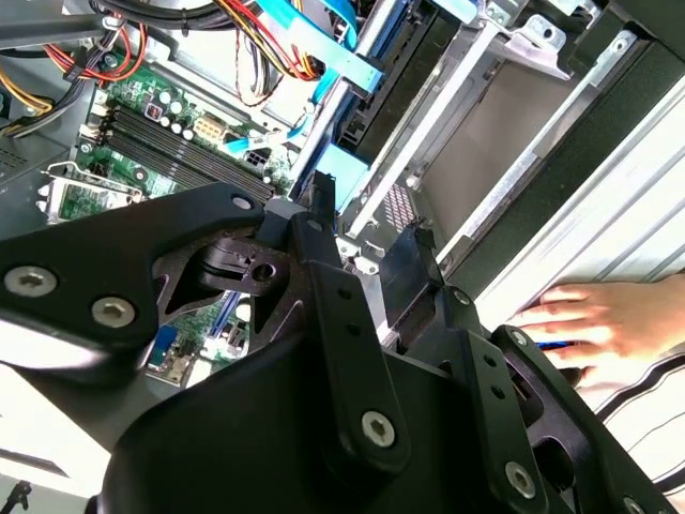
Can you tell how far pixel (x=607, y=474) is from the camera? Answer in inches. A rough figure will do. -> Approximately 3 in.
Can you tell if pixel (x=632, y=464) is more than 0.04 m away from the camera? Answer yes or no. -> Yes.
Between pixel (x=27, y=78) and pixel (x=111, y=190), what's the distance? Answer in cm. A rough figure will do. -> Just about 10 cm.
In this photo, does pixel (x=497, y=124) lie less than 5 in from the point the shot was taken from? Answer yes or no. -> No.
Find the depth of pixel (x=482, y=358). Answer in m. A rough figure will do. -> Roughly 0.09 m.
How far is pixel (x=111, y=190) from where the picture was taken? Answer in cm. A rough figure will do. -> 33 cm, roughly.
